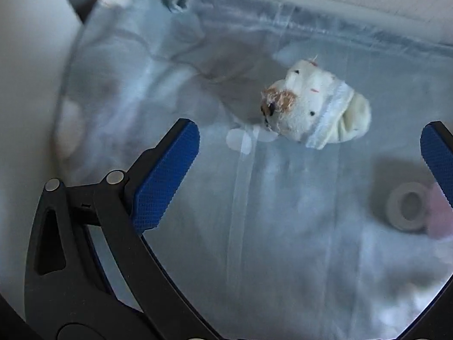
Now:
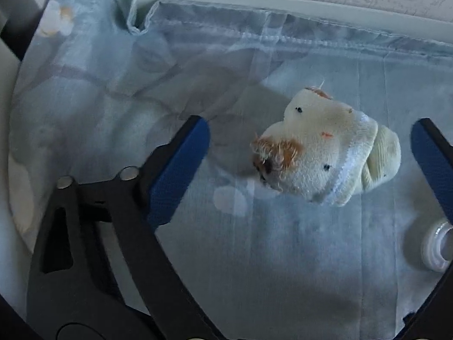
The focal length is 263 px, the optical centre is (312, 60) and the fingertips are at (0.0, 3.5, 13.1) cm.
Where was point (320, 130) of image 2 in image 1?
[310, 87]
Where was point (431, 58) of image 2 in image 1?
[409, 52]
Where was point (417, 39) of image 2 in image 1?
[397, 34]
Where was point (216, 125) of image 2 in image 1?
[233, 86]
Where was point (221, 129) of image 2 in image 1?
[237, 87]
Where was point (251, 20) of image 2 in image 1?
[268, 8]
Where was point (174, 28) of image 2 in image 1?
[206, 10]
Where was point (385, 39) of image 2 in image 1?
[370, 31]
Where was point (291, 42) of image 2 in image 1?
[296, 28]
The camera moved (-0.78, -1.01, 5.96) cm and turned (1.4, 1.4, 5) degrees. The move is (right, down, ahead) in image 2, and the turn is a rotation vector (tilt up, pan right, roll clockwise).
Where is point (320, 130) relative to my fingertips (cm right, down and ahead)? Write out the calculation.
In image 1: (310, 87)
Lens distortion: too large to triangulate
Depth by eye ≈ 12.0 cm
Right of the camera = (x - centre x) * depth / focal length = (320 - 312) * 12.0 / 263 = 0.4 cm
Down from the camera = (y - centre y) * depth / focal length = (130 - 60) * 12.0 / 263 = 3.2 cm
Offset = (right, down, depth) - fingertips = (0.4, 3.2, 12.0) - (0.0, 3.5, 13.1) = (0.4, -0.3, -1.1) cm
Between the fingers? yes
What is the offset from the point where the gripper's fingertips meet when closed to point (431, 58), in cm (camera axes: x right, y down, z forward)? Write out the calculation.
In image 1: (409, 52)
Lens distortion: too large to triangulate
Depth by eye ≈ 23.5 cm
Right of the camera ≈ 11.5 cm
Down from the camera ≈ -0.1 cm
Offset = (right, down, depth) - fingertips = (11.5, -0.1, 23.5) - (0.0, 3.5, 13.1) = (11.5, -3.6, 10.4) cm
Between the fingers? no
